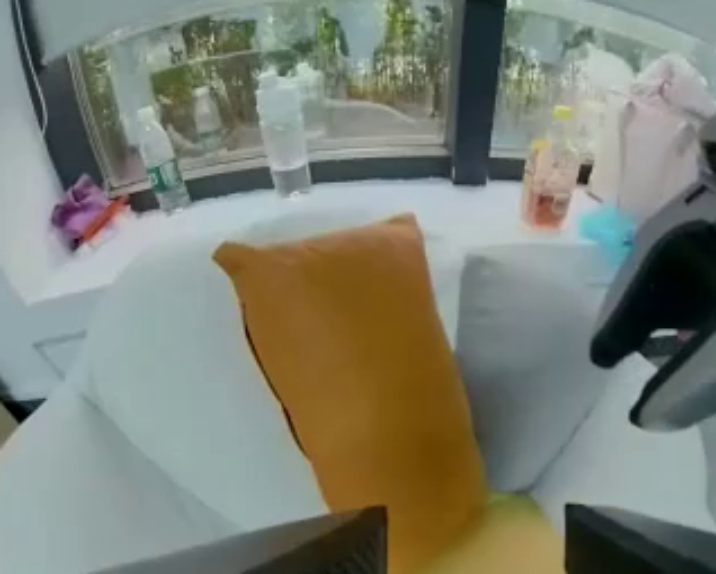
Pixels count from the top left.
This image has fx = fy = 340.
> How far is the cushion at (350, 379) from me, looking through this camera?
Approximately 30.5 centimeters
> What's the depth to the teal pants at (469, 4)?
No teal pants in this image
